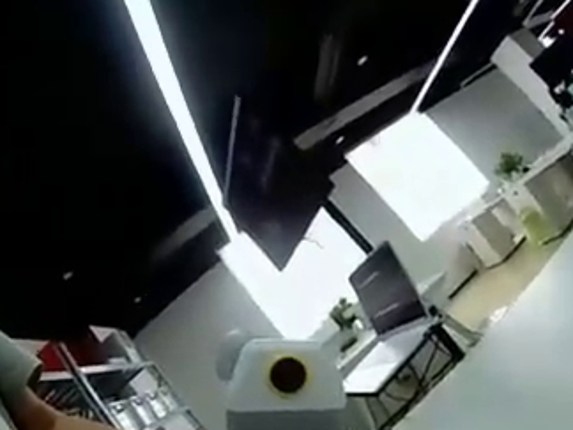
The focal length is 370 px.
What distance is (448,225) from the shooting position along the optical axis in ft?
14.62

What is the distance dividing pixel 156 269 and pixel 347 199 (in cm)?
248.4

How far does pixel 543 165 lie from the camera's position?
312.9cm

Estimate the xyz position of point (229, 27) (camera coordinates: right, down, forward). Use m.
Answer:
(-0.436, -1.392, 2.470)

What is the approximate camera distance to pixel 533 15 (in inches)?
173.11

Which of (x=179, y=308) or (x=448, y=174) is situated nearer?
(x=179, y=308)

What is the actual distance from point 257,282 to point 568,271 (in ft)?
12.26

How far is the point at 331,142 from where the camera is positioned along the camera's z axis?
4.71 m

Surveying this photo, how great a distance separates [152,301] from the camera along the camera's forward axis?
14.096 feet

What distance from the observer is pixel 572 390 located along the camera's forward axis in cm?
35.4

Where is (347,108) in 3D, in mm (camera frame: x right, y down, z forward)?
(687, -1283, 4288)

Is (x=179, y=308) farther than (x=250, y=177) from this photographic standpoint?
Yes

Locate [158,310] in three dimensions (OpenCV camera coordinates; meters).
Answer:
(-1.605, 1.111, 4.324)

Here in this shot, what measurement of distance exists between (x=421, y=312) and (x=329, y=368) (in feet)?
2.44

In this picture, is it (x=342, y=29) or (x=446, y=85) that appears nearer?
(x=342, y=29)

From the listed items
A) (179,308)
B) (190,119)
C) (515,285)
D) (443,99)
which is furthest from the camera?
(443,99)

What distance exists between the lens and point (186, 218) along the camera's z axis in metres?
3.81

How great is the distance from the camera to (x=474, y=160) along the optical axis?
466.7 cm

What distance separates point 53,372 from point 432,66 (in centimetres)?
514.5

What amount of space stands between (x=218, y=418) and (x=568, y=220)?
450.8 cm

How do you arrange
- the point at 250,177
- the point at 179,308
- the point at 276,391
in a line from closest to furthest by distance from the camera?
1. the point at 276,391
2. the point at 250,177
3. the point at 179,308

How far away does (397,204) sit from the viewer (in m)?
4.63

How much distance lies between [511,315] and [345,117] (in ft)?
12.55
